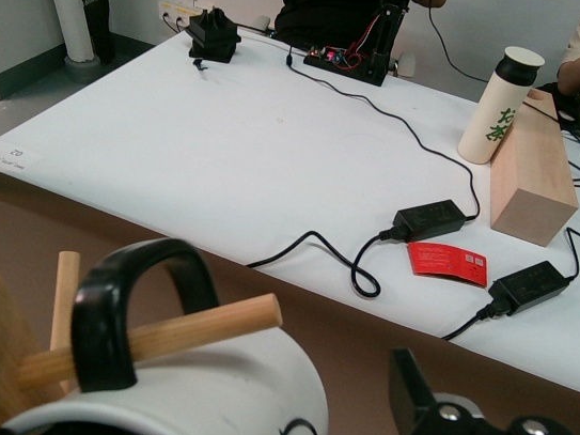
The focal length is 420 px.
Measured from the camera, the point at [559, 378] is 20 in away.
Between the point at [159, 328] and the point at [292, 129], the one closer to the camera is the point at [159, 328].
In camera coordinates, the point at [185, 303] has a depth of 7 in.
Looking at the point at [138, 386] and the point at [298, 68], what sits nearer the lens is the point at [138, 386].
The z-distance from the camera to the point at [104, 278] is 5 in.
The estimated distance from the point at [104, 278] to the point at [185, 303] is 2 in.
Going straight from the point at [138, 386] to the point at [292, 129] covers 29 in.
